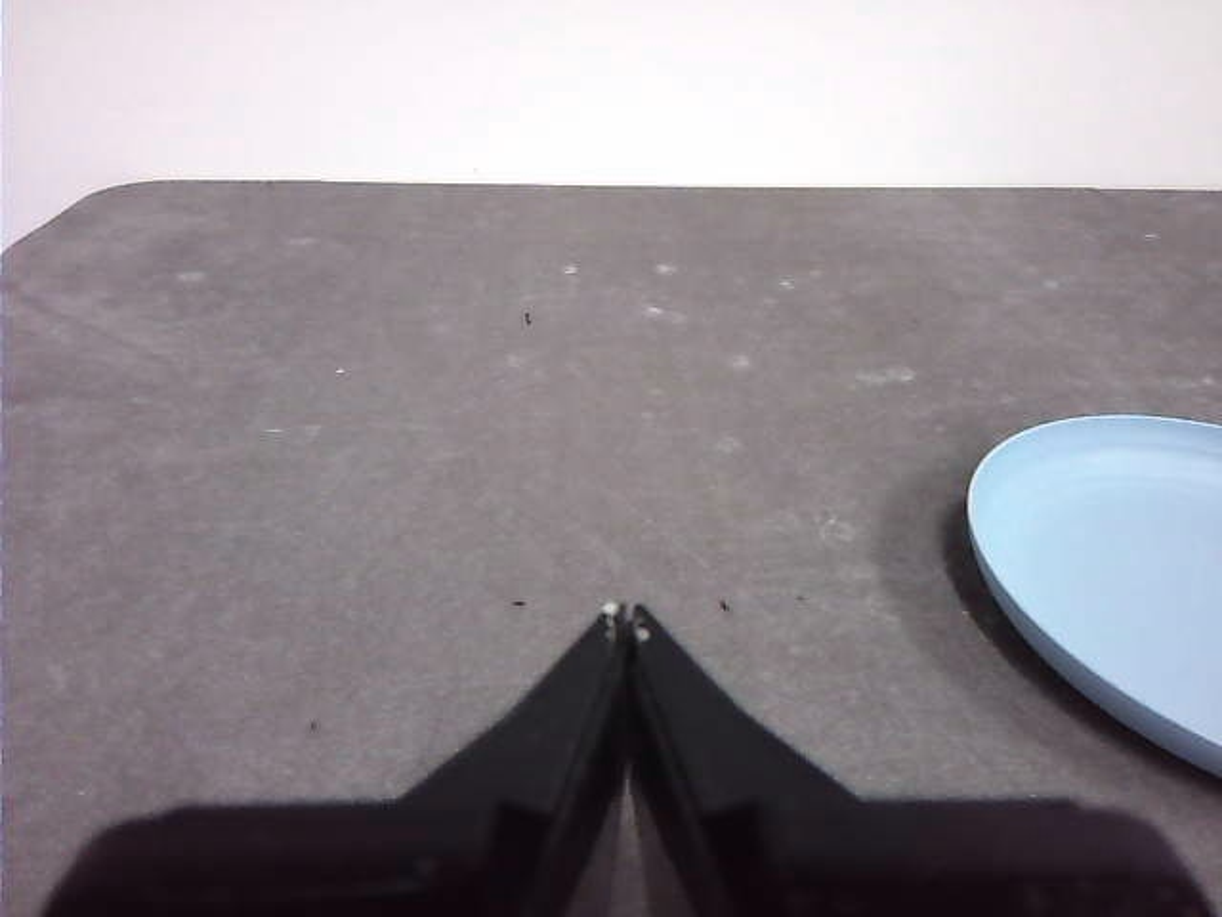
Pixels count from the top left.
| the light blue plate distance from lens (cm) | 34 |
